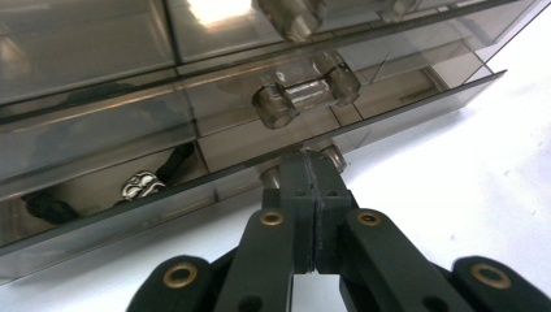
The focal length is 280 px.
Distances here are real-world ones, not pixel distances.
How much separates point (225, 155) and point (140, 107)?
0.204 ft

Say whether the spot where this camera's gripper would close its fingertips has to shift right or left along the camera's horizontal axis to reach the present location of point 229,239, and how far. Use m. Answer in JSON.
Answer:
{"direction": "left", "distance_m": 0.029}

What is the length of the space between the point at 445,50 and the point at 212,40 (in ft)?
0.339

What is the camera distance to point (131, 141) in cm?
8.0

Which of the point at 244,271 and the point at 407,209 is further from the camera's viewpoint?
the point at 407,209

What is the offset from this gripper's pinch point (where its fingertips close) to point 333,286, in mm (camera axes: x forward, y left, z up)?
(2, -14, -46)

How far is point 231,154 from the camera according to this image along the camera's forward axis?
13.2 cm

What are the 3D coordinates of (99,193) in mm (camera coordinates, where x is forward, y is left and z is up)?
(111, 70, -15)

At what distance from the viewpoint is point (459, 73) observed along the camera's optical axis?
15.9 centimetres

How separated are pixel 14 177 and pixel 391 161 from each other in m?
0.146

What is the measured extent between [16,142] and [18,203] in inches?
2.01

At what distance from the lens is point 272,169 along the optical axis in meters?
0.095

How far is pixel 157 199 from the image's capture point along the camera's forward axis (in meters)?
0.085

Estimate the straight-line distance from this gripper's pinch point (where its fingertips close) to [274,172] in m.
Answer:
0.022

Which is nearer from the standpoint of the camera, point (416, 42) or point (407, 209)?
point (416, 42)

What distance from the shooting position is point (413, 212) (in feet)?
0.441

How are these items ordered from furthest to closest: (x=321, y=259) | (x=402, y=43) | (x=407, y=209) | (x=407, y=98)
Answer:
(x=407, y=98)
(x=407, y=209)
(x=402, y=43)
(x=321, y=259)

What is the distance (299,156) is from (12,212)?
0.101 metres

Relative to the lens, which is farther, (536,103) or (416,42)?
(536,103)

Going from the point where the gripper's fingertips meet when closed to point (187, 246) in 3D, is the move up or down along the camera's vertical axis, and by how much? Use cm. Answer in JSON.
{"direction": "down", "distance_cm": 2.9}

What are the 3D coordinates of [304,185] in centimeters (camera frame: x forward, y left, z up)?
(7.2, -0.7, -0.7)

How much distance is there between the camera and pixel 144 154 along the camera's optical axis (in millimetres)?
88

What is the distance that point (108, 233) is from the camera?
0.093 m

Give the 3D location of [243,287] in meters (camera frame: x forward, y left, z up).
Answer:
(0.045, 0.005, -0.021)

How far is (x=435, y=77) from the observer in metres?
0.170

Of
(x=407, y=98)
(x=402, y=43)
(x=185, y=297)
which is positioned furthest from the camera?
(x=407, y=98)

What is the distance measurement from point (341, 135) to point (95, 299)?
0.111 m
